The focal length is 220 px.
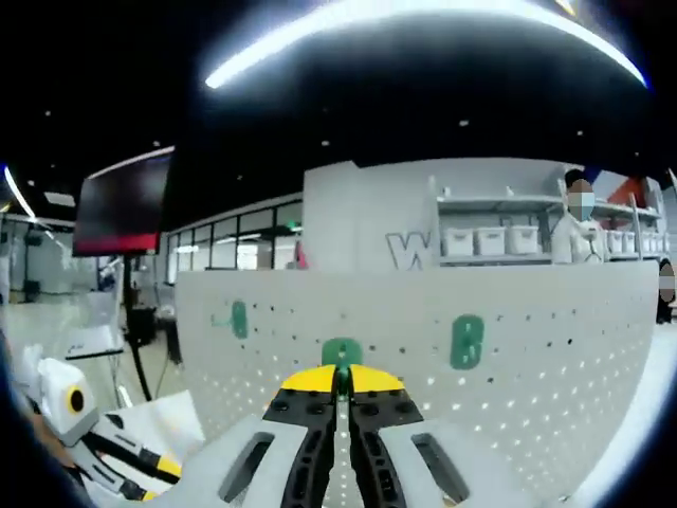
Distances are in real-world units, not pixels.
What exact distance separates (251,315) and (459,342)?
0.207 m

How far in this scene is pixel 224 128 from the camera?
2.090 meters

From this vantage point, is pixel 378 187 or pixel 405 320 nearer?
pixel 405 320

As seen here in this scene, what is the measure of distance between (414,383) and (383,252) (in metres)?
2.554

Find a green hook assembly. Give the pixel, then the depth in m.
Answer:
(341,352), 0.125 m

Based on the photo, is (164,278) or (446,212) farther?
(164,278)

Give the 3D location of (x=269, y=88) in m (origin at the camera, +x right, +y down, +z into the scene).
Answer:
(-0.715, -1.686, 1.613)

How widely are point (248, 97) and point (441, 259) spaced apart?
2525mm

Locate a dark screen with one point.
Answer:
[127,201]

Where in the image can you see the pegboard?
(550, 360)

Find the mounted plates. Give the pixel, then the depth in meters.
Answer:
(239, 318), 0.237 meters

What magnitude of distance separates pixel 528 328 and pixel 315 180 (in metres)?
3.191

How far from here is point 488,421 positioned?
127 mm

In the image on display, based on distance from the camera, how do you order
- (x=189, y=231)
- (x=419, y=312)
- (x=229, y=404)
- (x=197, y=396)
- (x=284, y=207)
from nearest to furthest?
(x=419, y=312) → (x=229, y=404) → (x=197, y=396) → (x=284, y=207) → (x=189, y=231)

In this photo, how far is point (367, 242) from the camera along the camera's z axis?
273.7 centimetres

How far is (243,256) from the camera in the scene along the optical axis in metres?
3.807

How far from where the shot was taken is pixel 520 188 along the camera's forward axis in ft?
6.539

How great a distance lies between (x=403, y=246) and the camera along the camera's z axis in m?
2.582

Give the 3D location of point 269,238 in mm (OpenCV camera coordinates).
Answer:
(-1237, -386, 3626)

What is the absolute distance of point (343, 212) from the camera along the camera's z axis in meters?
2.845

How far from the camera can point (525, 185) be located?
6.452ft
